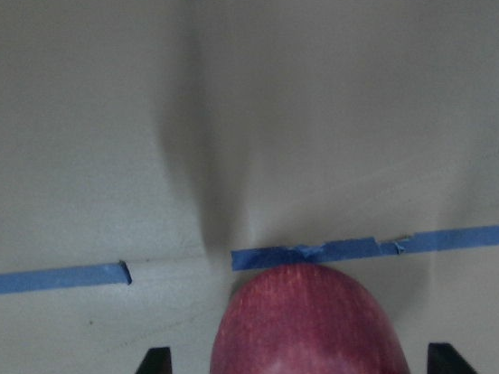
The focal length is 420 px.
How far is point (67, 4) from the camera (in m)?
0.13
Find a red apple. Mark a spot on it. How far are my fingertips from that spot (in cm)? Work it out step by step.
Where the fingertips would meet: pixel (296, 354), depth ~ 16.0 cm
Red apple: pixel (306, 347), depth ~ 13.1 cm
Forward = object depth - fingertip depth = 13.1 - 16.0 = -2.9 cm
Right of the fingertips ~ 0.1 cm
Down from the fingertips ~ -1.3 cm
Straight-line distance = sqrt(forward**2 + right**2 + down**2) = sqrt((-2.9)**2 + 0.1**2 + (-1.3)**2) = 3.2 cm
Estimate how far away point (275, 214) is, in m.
0.17
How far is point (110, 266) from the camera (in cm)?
17.3
